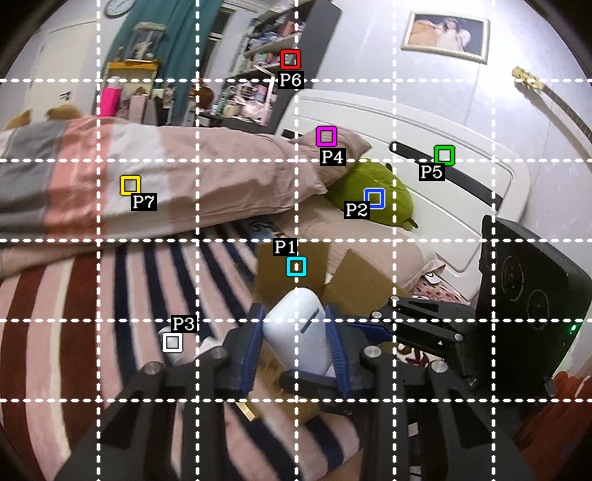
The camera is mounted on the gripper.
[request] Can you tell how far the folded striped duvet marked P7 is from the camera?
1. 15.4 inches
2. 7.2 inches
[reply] 1
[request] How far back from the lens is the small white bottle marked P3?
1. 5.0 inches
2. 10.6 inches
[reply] 2
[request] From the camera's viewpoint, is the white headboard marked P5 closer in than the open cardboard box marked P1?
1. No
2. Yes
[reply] 1
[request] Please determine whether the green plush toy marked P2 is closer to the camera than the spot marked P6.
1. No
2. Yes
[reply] 2
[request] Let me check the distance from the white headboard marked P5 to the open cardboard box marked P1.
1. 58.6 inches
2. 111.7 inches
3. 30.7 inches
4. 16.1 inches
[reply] 3
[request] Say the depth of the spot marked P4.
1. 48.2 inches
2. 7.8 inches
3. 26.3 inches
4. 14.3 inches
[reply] 3
